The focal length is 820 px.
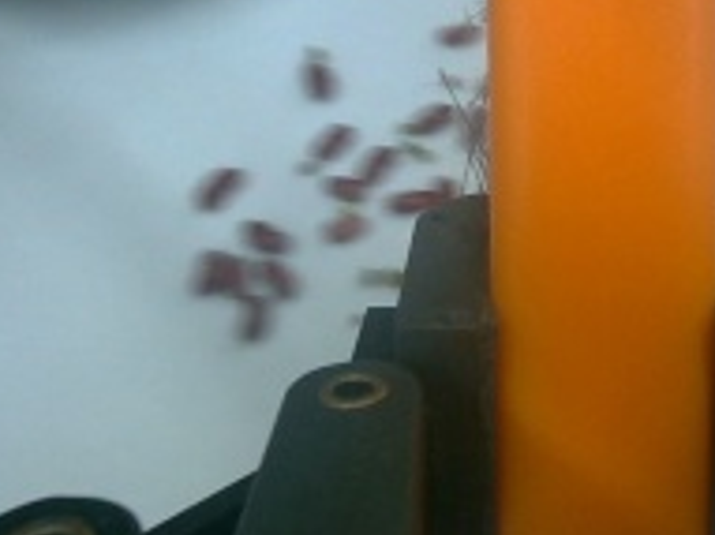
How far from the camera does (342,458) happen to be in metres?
0.065

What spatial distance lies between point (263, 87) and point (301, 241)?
69 mm

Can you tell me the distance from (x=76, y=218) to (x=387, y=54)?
0.121 meters

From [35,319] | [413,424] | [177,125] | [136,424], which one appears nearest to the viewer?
[413,424]

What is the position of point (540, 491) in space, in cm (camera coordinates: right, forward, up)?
(1.7, 7.5, -2.1)

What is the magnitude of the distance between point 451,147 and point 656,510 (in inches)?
8.46

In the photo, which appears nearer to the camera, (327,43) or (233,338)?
(233,338)

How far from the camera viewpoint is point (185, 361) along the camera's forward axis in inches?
10.02

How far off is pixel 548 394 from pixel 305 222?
20.4 cm

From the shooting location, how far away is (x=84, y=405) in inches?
9.93

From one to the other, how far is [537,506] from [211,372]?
0.185 metres

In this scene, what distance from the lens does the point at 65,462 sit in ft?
0.801

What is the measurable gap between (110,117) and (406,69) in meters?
0.106

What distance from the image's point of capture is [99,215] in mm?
288

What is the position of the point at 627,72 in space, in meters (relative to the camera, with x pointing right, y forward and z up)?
(0.021, 0.061, 0.015)

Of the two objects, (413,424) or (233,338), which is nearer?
(413,424)

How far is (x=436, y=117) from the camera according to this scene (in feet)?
0.943

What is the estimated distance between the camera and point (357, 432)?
0.067m

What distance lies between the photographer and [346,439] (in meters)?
0.067

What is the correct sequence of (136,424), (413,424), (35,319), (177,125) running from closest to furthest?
(413,424) < (136,424) < (35,319) < (177,125)

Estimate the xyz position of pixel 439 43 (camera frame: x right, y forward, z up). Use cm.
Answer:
(3.2, 30.5, 8.4)

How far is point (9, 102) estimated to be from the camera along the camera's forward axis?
319 mm

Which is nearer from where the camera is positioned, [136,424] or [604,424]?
[604,424]
